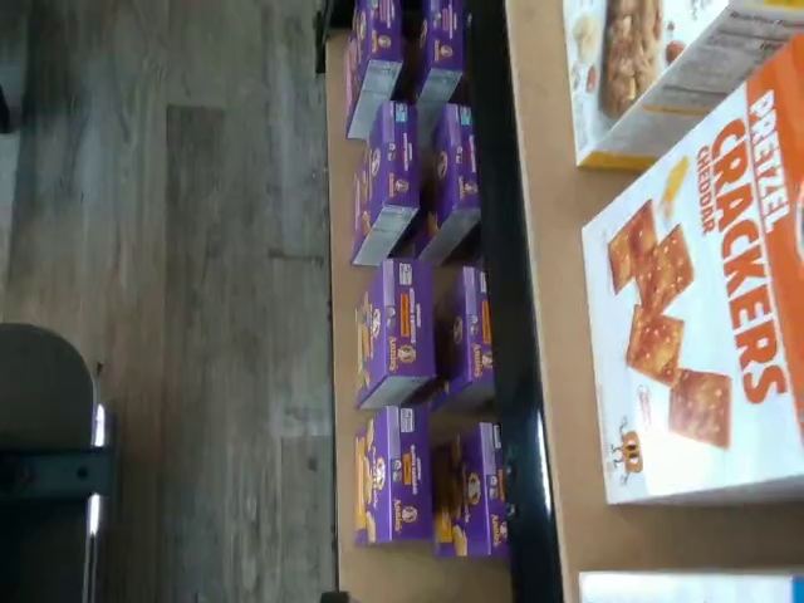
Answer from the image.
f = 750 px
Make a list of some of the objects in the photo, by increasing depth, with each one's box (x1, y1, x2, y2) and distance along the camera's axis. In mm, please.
- pretzel crackers box: [583, 35, 804, 503], 289 mm
- pretzel crackers box: [564, 0, 804, 170], 341 mm
- black chair: [0, 324, 112, 603], 630 mm
- purple snack box: [356, 407, 433, 545], 789 mm
- purple snack box: [356, 259, 436, 410], 834 mm
- purple snack box: [432, 423, 508, 558], 838 mm
- purple snack box: [431, 266, 494, 411], 847 mm
- purple snack box: [352, 102, 420, 266], 894 mm
- purple snack box: [416, 104, 481, 265], 900 mm
- purple snack box: [347, 0, 403, 139], 934 mm
- purple snack box: [415, 0, 465, 144], 948 mm
- black chair: [0, 85, 11, 133], 1061 mm

